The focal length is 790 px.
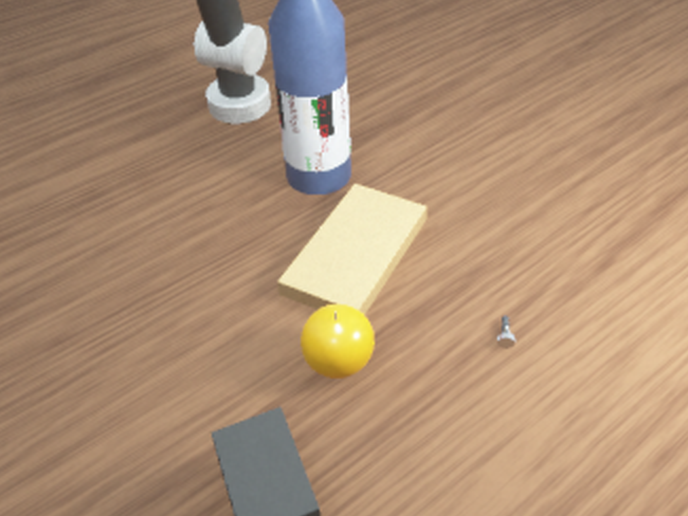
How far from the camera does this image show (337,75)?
919 millimetres

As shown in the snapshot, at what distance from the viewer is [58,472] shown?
0.79 meters

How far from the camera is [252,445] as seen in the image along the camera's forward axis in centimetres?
71.4

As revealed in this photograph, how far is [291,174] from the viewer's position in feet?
3.38

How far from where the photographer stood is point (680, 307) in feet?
2.88

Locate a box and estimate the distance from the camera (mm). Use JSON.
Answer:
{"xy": [354, 250], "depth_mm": 930}

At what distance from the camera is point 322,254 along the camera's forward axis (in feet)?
3.04

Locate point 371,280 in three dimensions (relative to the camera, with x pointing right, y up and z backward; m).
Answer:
(0.032, -0.024, -0.897)

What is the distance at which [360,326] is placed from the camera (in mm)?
805

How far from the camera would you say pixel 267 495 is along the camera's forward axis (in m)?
0.68

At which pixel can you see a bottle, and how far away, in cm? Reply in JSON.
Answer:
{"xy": [310, 81], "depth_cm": 90.8}

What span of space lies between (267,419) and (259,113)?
551 millimetres

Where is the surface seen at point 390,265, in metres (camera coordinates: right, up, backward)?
(0.055, -0.008, -0.920)
